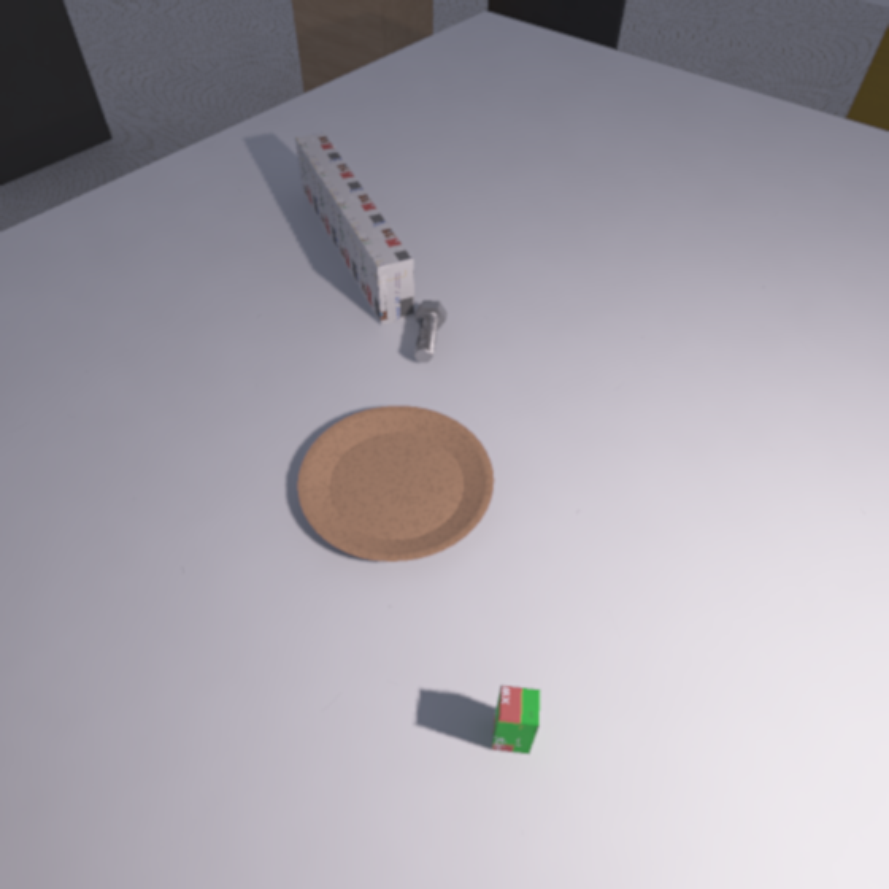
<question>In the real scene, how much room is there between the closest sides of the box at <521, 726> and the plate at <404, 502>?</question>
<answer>10.9 cm.</answer>
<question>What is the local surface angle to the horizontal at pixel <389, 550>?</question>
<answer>22°.</answer>
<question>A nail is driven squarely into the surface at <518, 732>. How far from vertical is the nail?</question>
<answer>90°.</answer>
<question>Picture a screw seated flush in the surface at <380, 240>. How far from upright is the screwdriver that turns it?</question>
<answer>0°.</answer>
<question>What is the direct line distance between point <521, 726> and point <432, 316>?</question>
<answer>36.4 cm.</answer>
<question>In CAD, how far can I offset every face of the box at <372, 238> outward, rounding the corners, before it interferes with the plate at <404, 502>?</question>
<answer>11.0 cm.</answer>
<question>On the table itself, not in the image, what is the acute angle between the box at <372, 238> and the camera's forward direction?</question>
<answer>25°.</answer>
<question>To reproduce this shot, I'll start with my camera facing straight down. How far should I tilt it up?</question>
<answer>40°.</answer>
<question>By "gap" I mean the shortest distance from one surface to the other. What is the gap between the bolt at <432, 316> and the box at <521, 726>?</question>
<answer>29.7 cm.</answer>
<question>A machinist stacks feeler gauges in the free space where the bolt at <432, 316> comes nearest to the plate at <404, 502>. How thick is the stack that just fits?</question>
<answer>5.6 cm.</answer>
